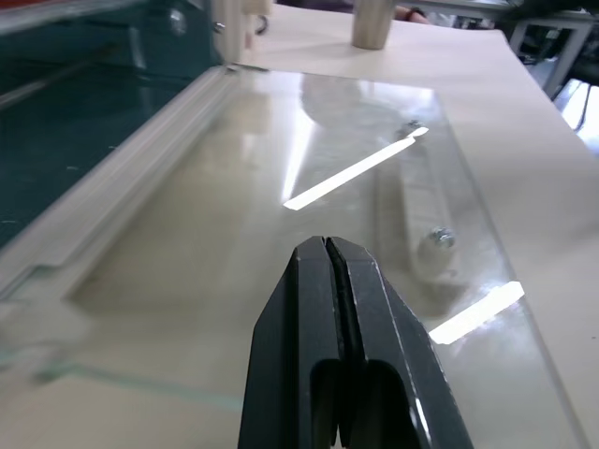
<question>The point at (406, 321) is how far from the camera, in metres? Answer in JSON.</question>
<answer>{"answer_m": 0.065}</answer>
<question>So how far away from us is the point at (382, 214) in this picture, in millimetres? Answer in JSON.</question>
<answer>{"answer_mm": 204}</answer>
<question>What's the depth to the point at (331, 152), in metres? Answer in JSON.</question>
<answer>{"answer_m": 0.253}</answer>
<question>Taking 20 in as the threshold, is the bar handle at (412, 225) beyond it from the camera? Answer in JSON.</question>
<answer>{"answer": false}</answer>
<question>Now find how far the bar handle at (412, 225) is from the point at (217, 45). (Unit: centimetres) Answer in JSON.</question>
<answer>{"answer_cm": 21.1}</answer>
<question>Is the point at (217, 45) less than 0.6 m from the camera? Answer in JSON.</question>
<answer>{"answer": true}</answer>
